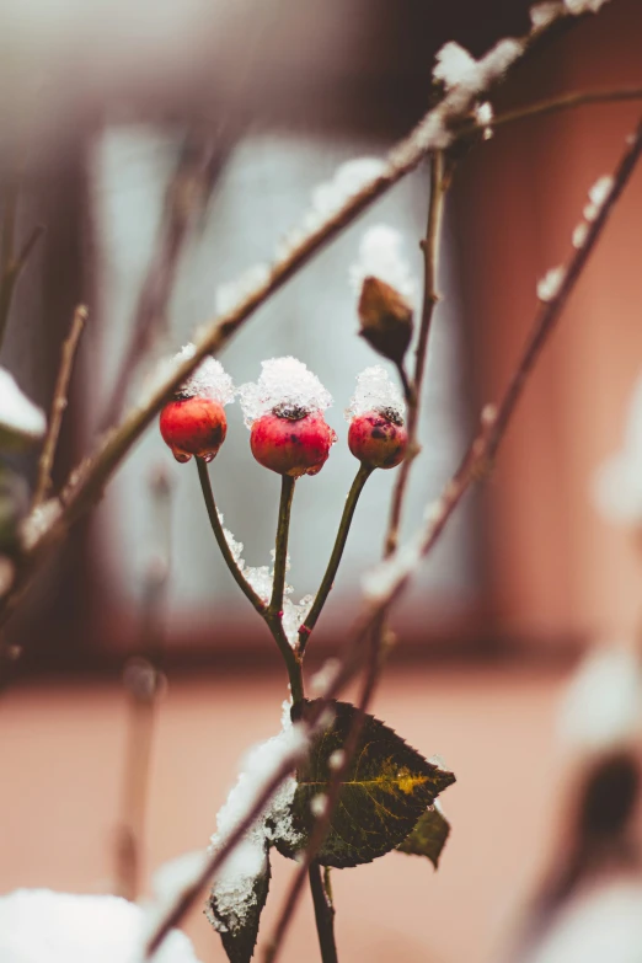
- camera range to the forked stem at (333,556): 22 cm
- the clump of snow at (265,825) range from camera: 22 cm
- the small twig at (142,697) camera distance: 30 cm
